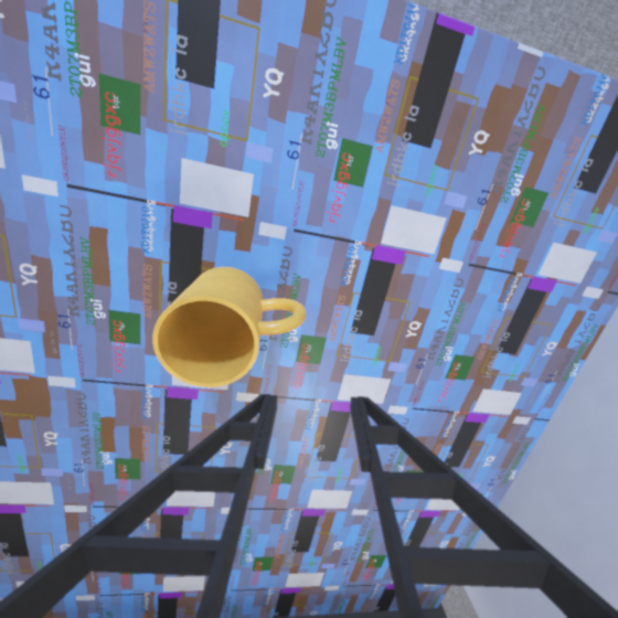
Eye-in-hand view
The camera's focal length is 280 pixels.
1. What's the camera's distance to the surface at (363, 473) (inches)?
about 14.6 in
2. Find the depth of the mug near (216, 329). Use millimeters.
about 270 mm
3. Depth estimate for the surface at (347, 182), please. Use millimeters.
about 241 mm
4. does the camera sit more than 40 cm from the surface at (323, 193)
no
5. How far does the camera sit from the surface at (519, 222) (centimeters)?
about 27.3 cm
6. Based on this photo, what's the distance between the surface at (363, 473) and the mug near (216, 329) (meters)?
about 0.276 m
